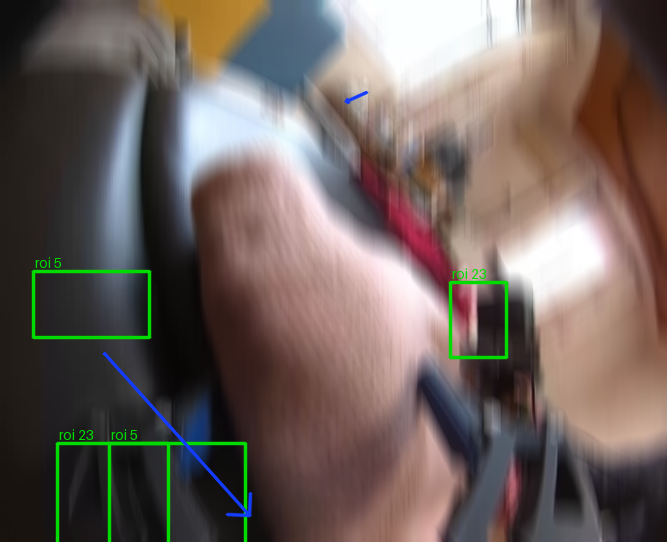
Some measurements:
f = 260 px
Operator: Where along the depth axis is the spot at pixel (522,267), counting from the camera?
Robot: 230.6cm
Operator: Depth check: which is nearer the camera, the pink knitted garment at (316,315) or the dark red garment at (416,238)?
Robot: The pink knitted garment
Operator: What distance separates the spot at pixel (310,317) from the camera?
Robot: 9.2cm
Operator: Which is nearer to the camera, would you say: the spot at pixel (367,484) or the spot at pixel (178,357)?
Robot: The spot at pixel (367,484)
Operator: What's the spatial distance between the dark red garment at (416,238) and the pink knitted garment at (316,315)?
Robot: 52.0cm
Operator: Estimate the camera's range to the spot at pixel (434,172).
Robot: 194.7cm
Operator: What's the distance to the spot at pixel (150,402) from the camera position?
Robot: 8.8cm
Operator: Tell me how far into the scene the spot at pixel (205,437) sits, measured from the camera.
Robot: 7.6cm
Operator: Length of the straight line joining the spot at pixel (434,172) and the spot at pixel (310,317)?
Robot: 232.2cm
